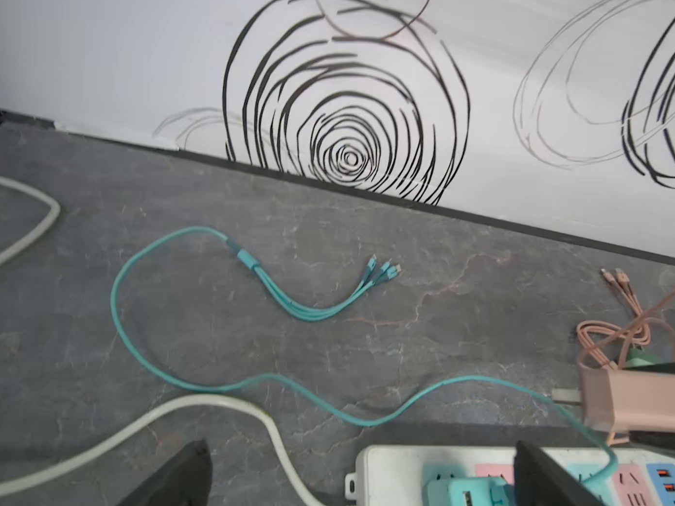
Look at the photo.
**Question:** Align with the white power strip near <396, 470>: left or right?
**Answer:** right

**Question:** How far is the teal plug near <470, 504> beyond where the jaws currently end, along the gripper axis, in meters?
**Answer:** 0.049 meters

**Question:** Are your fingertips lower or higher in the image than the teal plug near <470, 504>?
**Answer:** higher

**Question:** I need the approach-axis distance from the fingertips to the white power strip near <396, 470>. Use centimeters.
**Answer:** 8.4 centimeters

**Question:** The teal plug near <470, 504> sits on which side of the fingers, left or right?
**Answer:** right

